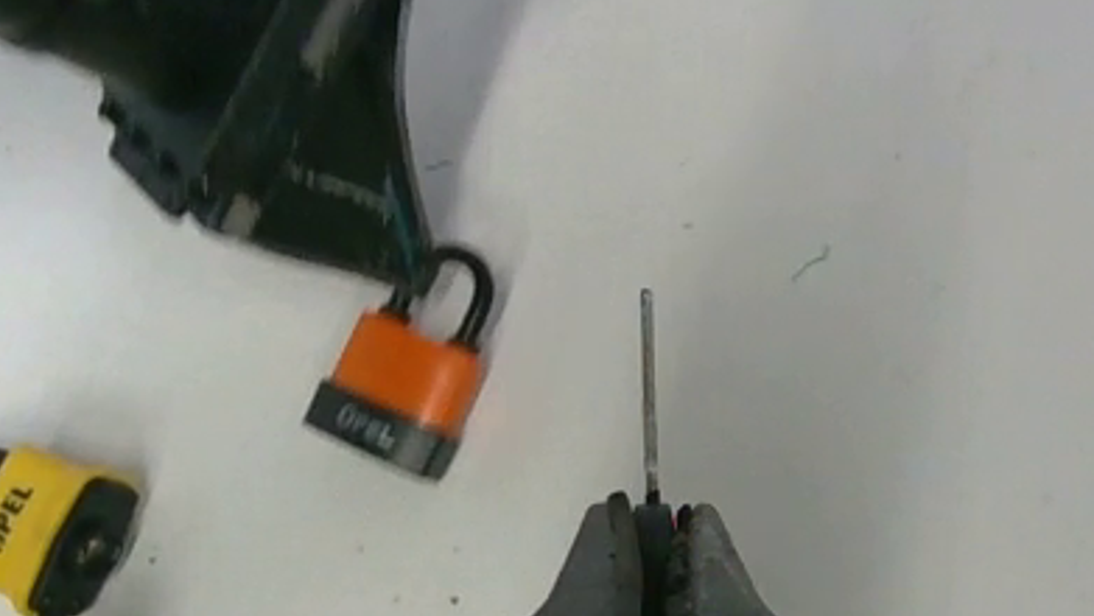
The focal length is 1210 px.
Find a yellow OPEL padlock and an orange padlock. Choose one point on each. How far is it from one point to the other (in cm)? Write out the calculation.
Yellow OPEL padlock: at (37, 525), depth ≈ 36.6 cm
Orange padlock: at (393, 401), depth ≈ 37.5 cm
Gap in the image plane ≈ 11.3 cm
Depth gap = 37.5 - 36.6 = 0.9 cm
Distance = √(gap in the image plane² + depth gap²) = √(11.3² + 0.9²) = 11.3 cm
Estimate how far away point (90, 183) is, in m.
0.438
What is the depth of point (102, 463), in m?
0.402
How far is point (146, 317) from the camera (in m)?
0.418
